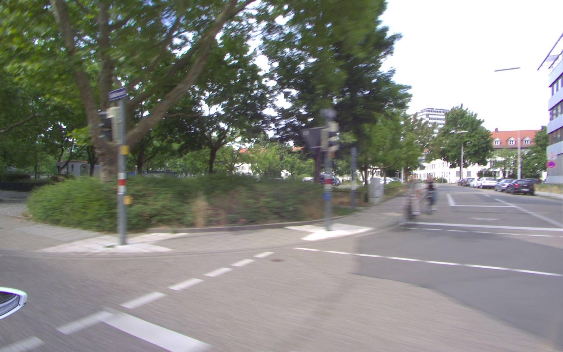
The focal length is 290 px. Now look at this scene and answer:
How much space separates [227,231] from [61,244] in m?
4.03

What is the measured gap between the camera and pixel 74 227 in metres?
8.75

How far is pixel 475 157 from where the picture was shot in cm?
6882

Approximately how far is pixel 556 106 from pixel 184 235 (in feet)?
195

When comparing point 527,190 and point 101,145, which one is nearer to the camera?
point 101,145

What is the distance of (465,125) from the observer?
6912 centimetres

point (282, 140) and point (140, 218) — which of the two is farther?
point (282, 140)

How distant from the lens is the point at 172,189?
9340 mm

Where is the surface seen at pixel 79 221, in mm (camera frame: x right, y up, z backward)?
(-6072, -1155, -8627)

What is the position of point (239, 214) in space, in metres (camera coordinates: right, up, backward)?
(-1.33, -0.99, -8.92)

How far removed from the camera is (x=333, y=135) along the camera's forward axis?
832 cm

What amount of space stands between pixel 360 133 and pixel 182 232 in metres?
13.3

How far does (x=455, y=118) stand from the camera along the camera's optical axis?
7008 cm

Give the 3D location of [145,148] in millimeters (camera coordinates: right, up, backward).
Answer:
(-11652, 2691, -24491)

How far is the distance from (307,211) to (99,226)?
6365 mm

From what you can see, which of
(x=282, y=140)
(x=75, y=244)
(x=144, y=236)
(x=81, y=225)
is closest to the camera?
(x=75, y=244)

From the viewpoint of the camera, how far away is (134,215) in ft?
26.4

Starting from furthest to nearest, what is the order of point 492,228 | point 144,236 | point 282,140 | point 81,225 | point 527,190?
point 527,190 > point 282,140 > point 492,228 > point 81,225 > point 144,236

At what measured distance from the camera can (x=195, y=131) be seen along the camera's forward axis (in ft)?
67.2

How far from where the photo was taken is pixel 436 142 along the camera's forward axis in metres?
44.4

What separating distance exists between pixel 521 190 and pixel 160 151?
34.4 metres

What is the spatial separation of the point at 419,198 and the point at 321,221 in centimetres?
335

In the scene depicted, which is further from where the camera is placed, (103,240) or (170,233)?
(170,233)
